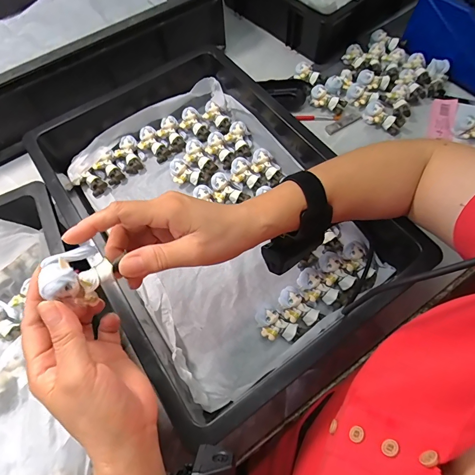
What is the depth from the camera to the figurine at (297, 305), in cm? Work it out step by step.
Edge pixels: (281, 291), (314, 324)
True span across the view ≈ 5.5 cm
Apparent span = √((314 − 281)² + (324 − 291)²) = 47 px
Focal length ≈ 320 px
Depth = focal length × true span ÷ apparent span = 320 × 5.5 ÷ 47 = 37.4 cm
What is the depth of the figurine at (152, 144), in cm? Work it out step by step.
Edge pixels: (141, 128), (164, 161)
True span across the view ≈ 6.5 cm
Apparent span = √((164 − 141)² + (161 − 128)²) = 40 px
Depth = focal length × true span ÷ apparent span = 320 × 6.5 ÷ 40 = 52.0 cm
